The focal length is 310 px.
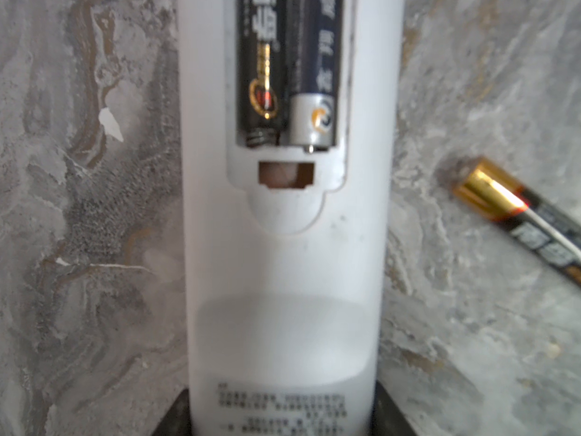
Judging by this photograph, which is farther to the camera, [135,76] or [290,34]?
[135,76]

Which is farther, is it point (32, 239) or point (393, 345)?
point (32, 239)

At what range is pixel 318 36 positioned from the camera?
64 mm

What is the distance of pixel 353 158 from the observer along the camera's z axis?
0.223ft

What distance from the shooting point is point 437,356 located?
90 mm

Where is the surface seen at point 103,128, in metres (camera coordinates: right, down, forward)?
(-0.068, -0.030, 0.112)

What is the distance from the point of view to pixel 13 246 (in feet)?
0.454

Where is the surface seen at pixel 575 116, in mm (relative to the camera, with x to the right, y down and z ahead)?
(63, -21, 73)

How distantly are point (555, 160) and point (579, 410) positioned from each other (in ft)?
0.195

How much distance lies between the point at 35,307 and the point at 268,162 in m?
0.143

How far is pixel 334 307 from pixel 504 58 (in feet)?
0.217

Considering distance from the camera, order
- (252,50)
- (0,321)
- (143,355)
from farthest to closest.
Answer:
(0,321) > (143,355) > (252,50)

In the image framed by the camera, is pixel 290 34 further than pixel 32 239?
No

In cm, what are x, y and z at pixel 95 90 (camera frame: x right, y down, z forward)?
(-7.0, -4.2, 11.0)

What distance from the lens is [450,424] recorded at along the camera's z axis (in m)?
0.092

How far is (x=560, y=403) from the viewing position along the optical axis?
0.271 feet

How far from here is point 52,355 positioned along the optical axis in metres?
0.143

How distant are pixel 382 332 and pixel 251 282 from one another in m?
0.046

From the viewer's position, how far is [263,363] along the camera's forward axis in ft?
0.245

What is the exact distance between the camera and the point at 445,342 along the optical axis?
8.9 centimetres

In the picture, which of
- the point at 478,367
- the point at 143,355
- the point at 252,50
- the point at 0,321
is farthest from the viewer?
the point at 0,321

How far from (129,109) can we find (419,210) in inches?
3.87
